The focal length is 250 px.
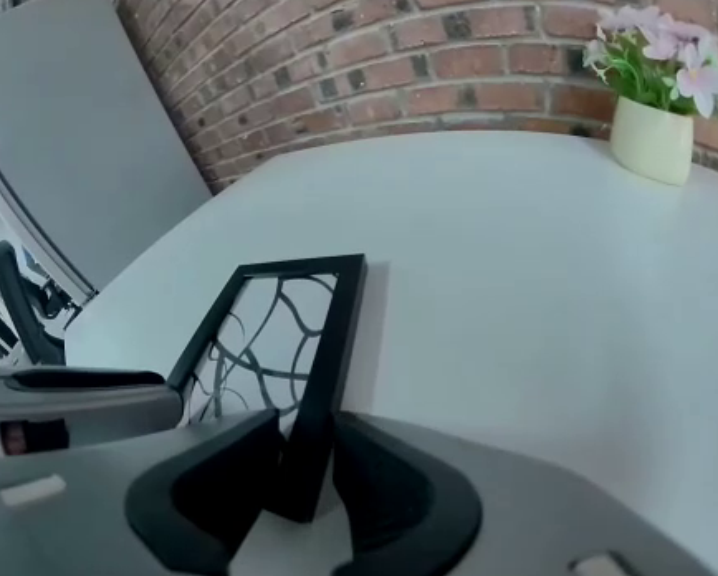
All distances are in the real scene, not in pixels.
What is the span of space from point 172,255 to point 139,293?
7.5cm

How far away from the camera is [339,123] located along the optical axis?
0.468 metres

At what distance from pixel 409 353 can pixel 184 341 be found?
0.538ft

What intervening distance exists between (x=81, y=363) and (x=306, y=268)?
286mm

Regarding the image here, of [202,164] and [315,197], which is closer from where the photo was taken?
[315,197]

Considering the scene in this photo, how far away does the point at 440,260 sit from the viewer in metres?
0.170

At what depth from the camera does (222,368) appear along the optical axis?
0.429 ft

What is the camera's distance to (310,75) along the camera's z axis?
1.331ft

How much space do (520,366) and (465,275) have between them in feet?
0.212

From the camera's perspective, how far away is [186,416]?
0.114 metres

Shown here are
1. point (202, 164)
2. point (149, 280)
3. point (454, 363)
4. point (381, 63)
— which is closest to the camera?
point (454, 363)

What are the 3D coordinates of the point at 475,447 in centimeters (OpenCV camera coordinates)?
(5.2, 6.7, 9.5)

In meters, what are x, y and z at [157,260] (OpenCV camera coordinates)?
(-0.295, -0.042, 0.296)

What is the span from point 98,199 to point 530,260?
0.820 m

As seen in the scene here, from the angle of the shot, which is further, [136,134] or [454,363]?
[136,134]

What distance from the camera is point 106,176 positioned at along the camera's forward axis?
0.408 m

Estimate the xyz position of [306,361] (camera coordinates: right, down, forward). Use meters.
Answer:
(-0.027, 0.039, 0.126)

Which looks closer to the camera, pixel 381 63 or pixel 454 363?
pixel 454 363

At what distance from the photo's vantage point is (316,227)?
0.784ft

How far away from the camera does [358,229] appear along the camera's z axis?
0.219 m

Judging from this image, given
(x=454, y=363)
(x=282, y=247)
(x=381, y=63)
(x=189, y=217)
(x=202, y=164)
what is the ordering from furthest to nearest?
1. (x=202, y=164)
2. (x=189, y=217)
3. (x=381, y=63)
4. (x=282, y=247)
5. (x=454, y=363)

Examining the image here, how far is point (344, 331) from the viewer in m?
0.134

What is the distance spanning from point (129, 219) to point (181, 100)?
1.335 ft
